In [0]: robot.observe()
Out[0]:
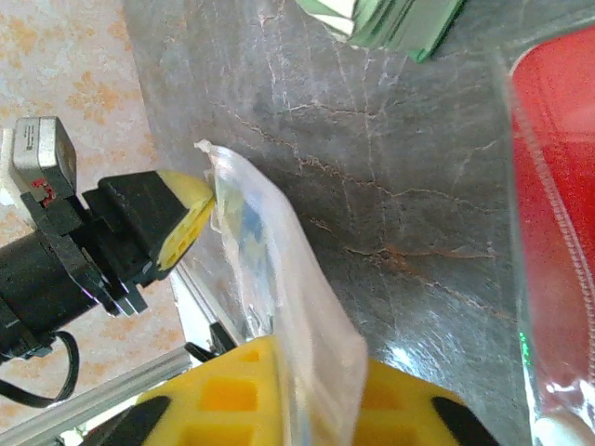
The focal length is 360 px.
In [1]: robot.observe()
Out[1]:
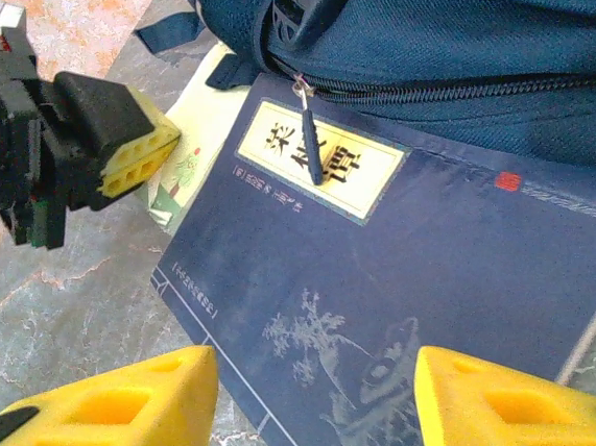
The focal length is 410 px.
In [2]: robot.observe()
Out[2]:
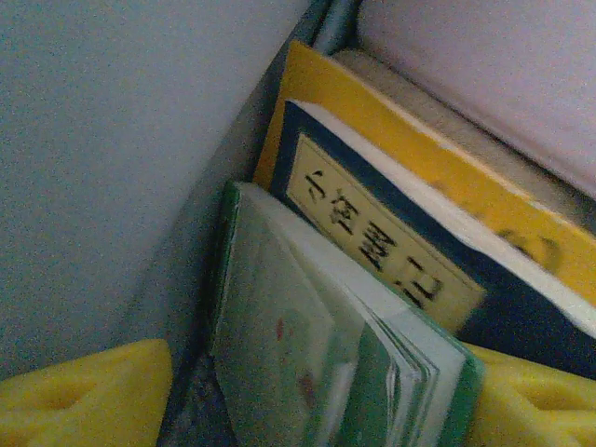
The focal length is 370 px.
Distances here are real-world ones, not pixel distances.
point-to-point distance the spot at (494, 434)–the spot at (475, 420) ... 0.5cm
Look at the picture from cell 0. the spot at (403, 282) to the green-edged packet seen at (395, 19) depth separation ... 5.0cm
